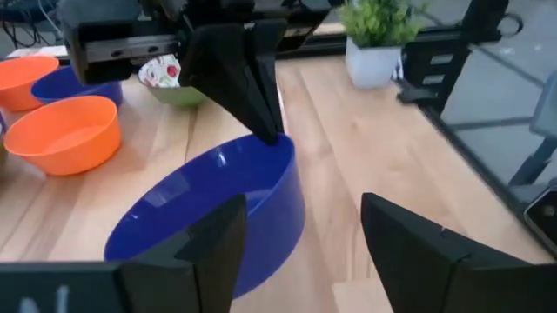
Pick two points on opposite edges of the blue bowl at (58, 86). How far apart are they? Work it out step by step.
Actual span ≈ 12.8 cm
Edges: (33, 84), (120, 86)
Span in pixels = sqrt((120 - 33)^2 + (86 - 84)^2) = 87 px
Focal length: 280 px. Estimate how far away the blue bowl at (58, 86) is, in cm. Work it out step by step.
Distance from the camera = focal length * actual span / span in pixels = 280 * 12.8 / 87 = 41.2 cm
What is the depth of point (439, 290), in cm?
6.3
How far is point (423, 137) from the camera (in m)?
0.376
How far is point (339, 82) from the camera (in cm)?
49.5
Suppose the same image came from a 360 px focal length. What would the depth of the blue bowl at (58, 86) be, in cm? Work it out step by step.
Distance from the camera = focal length * actual span / span in pixels = 360 * 12.8 / 87 = 53.0 cm
